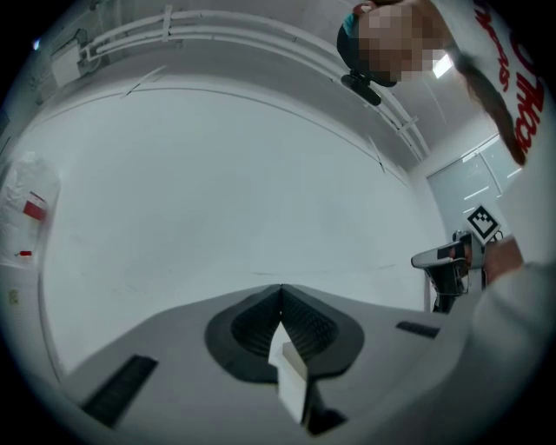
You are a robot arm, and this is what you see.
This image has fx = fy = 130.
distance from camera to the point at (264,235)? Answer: 45.3 cm.
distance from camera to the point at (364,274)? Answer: 58.7 cm.
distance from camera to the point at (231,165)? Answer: 48.9 cm.
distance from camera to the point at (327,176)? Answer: 69.8 cm.
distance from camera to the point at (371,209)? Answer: 79.2 cm.
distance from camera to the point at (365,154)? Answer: 109.2 cm.
